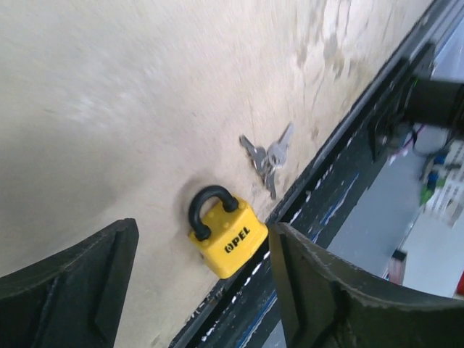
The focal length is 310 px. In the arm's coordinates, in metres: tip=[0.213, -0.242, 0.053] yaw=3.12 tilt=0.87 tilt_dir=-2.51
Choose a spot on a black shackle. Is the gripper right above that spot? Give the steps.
Black shackle: at (217, 191)
Spot straight below the gripper: (150, 197)
Offset right in the image ≈ 0.041 m
Offset up in the image ≈ -0.004 m
Image right, in the arm's axes = (cos(yaw), sin(yaw)) = (cos(3.12), sin(3.12)) = (-1.000, 0.022)
Image up, in the arm's axes = (-sin(yaw), cos(yaw)) = (-0.022, -1.000)
Move = offset right · image right + offset up · image up = 0.041 · (-1.000, 0.022) + (-0.004) · (-0.022, -1.000) = (-0.041, 0.005) m
Goal = tip + move = (0.213, -0.242) + (-0.041, 0.005) = (0.172, -0.237) m
Length of the move = √((-0.041)² + 0.005²) = 0.041 m
Lined up (within 0.02 m)? 0.041 ≥ 0.02, so no
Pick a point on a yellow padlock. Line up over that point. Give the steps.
Yellow padlock: at (228, 235)
Spot straight below the gripper: (150, 197)
Offset right in the image ≈ 0.041 m
Offset up in the image ≈ -0.031 m
Image right, in the arm's axes = (cos(yaw), sin(yaw)) = (cos(3.12), sin(3.12)) = (-1.000, 0.022)
Image up, in the arm's axes = (-sin(yaw), cos(yaw)) = (-0.022, -1.000)
Move = offset right · image right + offset up · image up = 0.041 · (-1.000, 0.022) + (-0.031) · (-0.022, -1.000) = (-0.040, 0.032) m
Goal = tip + move = (0.213, -0.242) + (-0.040, 0.032) = (0.173, -0.210) m
Length of the move = √((-0.040)² + 0.032²) = 0.051 m
Lined up already (within 0.02 m)? 0.051 ≥ 0.02, so no
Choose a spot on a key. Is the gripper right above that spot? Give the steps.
Key: at (276, 151)
Spot straight below the gripper: (150, 197)
Offset right in the image ≈ 0.119 m
Offset up in the image ≈ 0.005 m
Image right, in the arm's axes = (cos(yaw), sin(yaw)) = (cos(3.12), sin(3.12)) = (-1.000, 0.022)
Image up, in the arm's axes = (-sin(yaw), cos(yaw)) = (-0.022, -1.000)
Move = offset right · image right + offset up · image up = 0.119 · (-1.000, 0.022) + 0.005 · (-0.022, -1.000) = (-0.119, -0.002) m
Goal = tip + move = (0.213, -0.242) + (-0.119, -0.002) = (0.094, -0.244) m
Length of the move = √((-0.119)² + (-0.002)²) = 0.119 m
Lined up (within 0.02 m)? 0.119 ≥ 0.02, so no
